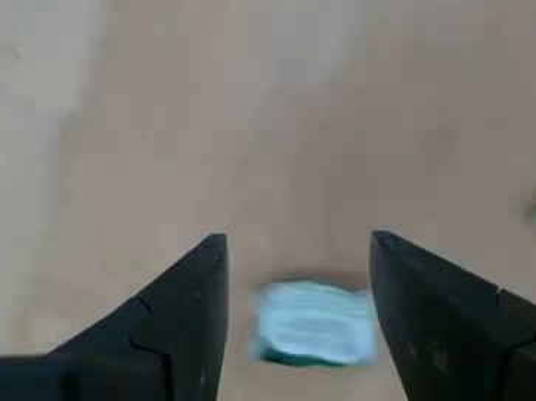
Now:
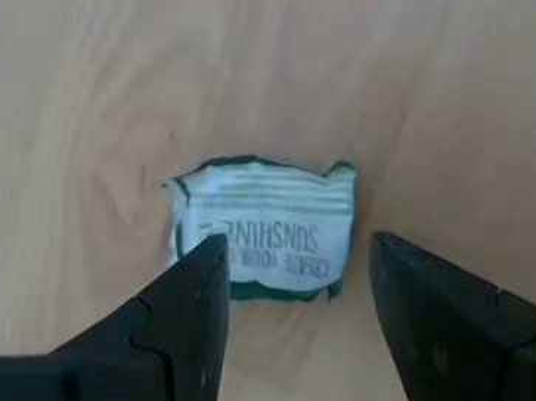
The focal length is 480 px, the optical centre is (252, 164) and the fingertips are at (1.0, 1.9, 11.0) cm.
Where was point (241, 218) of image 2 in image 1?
[301, 316]
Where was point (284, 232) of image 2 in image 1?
[328, 326]
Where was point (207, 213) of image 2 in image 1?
[278, 316]
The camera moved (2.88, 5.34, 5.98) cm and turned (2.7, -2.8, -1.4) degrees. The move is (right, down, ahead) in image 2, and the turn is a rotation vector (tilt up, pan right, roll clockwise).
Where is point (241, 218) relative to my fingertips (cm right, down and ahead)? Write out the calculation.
In image 1: (301, 316)
Lens distortion: small
Corrected for the turn = (301, 316) rotated by (-2.7, 2.8, 1.4) degrees = (322, 344)
Shift in y = 344 - 218 = 126 px
Pixels from centre = 344 - 164 = 180 px
Depth = (focal length × move down - pixels from centre × move ahead) / shift = (480 × 5.34 - 180 × 5.98) / 126 = (2563.2 - 1076.4) / 126 = 1486.8 / 126 = 11.8 cm
Right of the camera = (x - centre x) × depth / focal length = (241 - 252) × 11.8 / 480 = -0.3 cm
Down from the camera = (y - centre y) × depth / focal length = (218 - 164) × 11.8 / 480 = 1.3 cm
Offset = (right, down, depth) - fingertips = (-0.3, 1.3, 11.8) - (1.0, 1.9, 11.0) = (-1.3, -0.6, 0.8) cm
Would the fingertips close on that exact spot? maybe
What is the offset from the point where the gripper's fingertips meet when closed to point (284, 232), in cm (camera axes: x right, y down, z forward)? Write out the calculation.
In image 1: (328, 326)
Lens distortion: small
Corrected for the turn = (328, 326) rotated by (-2.7, 2.8, 1.4) degrees = (349, 355)
Shift in y = 355 - 232 = 123 px
Pixels from centre = 355 - 164 = 191 px
Depth = (focal length × move down - pixels from centre × move ahead) / shift = (480 × 5.34 - 191 × 5.98) / 123 = (2563.2 - 1142.18) / 123 = 1421.02 / 123 = 11.6 cm
Right of the camera = (x - centre x) × depth / focal length = (284 - 252) × 11.6 / 480 = 0.8 cm
Down from the camera = (y - centre y) × depth / focal length = (232 - 164) × 11.6 / 480 = 1.6 cm
Offset = (right, down, depth) - fingertips = (0.8, 1.6, 11.6) - (1.0, 1.9, 11.0) = (-0.2, -0.3, 0.6) cm
Would the fingertips close on that exact spot? maybe
